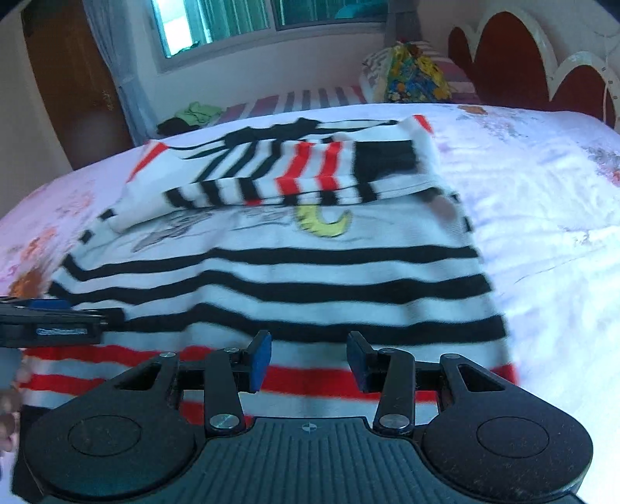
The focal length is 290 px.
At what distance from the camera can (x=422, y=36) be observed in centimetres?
125.3

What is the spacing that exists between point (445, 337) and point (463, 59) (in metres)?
1.773

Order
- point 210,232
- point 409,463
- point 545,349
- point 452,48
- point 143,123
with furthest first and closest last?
point 143,123, point 452,48, point 210,232, point 545,349, point 409,463

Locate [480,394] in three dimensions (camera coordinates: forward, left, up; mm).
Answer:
(60, -44, -33)

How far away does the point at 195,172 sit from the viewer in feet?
1.061

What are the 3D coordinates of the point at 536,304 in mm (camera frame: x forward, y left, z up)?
(157, -160, -25)

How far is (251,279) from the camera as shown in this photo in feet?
0.700

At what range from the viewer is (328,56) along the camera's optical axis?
4.687 feet

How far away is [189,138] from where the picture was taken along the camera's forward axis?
0.507m

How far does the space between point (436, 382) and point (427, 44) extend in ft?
5.564

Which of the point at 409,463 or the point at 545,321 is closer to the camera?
the point at 409,463

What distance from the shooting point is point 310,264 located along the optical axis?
0.215 metres

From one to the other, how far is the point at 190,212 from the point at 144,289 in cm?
10.7

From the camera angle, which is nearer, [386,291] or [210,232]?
[386,291]

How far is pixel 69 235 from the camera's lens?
0.335 metres

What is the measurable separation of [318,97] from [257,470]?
1707 mm

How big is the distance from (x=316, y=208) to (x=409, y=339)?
0.152 m

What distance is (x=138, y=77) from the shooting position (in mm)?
1373

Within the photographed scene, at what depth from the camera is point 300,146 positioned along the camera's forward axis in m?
0.321

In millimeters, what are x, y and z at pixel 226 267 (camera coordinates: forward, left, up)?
(217, 65, 0)

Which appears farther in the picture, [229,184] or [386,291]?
[229,184]

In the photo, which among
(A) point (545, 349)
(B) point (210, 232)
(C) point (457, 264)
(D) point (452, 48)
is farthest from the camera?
(D) point (452, 48)

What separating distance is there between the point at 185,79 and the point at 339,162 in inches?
72.54
